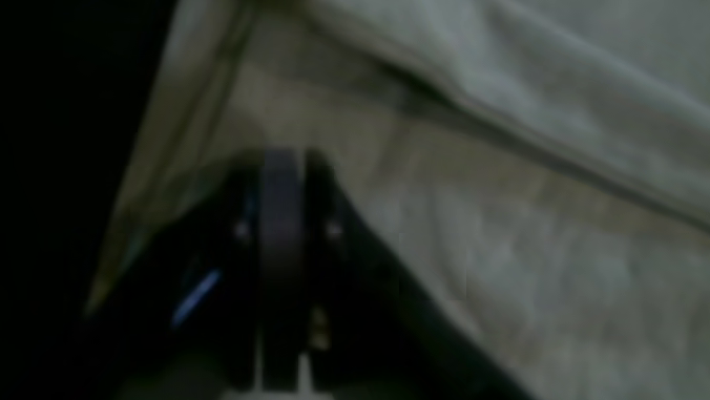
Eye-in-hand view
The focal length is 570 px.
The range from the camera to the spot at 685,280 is 153 mm.
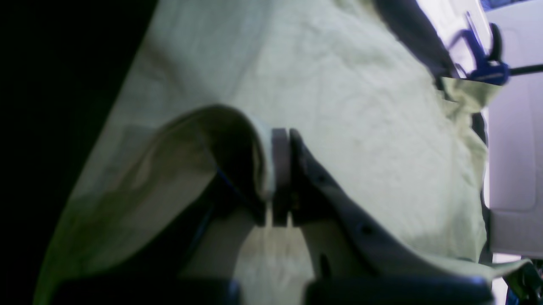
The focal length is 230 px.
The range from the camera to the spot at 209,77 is 143 mm.
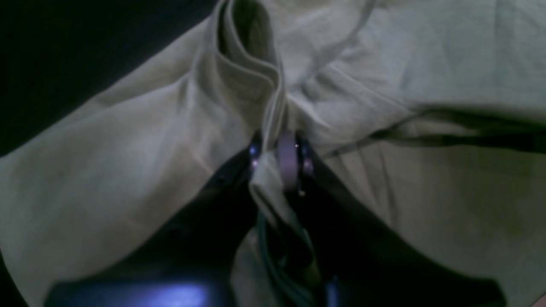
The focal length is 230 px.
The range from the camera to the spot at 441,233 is 107 mm.
